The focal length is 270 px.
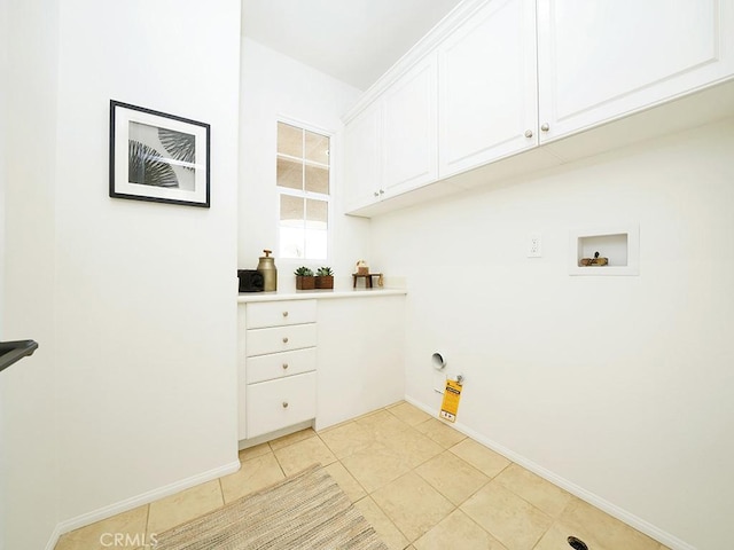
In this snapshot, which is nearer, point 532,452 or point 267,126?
point 532,452

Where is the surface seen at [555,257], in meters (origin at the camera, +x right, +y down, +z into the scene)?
(0.97, -0.09, 1.37)

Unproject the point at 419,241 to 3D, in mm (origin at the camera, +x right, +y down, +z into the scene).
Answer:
(416, -270, 2119)

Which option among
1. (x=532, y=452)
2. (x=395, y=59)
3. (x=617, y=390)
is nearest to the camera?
(x=617, y=390)

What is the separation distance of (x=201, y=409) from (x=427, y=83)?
2.24 metres

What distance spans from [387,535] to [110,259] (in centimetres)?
165

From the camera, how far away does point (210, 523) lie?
112cm

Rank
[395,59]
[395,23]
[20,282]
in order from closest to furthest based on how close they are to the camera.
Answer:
[20,282] < [395,23] < [395,59]

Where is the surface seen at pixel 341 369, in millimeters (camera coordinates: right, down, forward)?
(-182, 667, 1874)

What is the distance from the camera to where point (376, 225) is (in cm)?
256

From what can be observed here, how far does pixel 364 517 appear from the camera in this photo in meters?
1.15

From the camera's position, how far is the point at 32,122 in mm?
913

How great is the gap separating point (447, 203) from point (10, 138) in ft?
6.59

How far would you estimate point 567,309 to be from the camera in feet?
4.36

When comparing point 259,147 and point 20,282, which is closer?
point 20,282

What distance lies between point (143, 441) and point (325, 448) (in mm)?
905

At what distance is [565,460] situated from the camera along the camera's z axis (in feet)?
4.35

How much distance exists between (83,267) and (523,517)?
217 cm

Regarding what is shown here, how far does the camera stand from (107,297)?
1160 mm

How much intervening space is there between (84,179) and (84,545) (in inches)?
57.5

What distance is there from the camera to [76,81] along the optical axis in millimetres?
1104

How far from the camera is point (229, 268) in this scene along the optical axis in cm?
141
